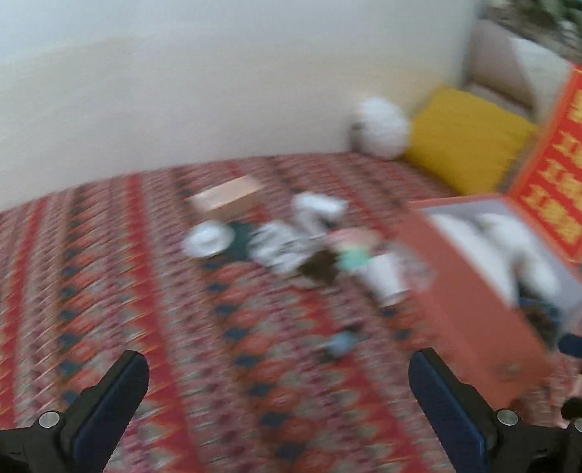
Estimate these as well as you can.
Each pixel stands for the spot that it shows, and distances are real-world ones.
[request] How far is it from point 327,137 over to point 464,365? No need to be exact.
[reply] 0.68 m
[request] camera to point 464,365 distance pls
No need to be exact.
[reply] 0.35 m
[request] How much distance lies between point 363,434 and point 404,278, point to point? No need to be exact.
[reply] 0.24 m
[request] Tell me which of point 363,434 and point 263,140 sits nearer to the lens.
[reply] point 363,434
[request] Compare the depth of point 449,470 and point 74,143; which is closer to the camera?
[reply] point 449,470
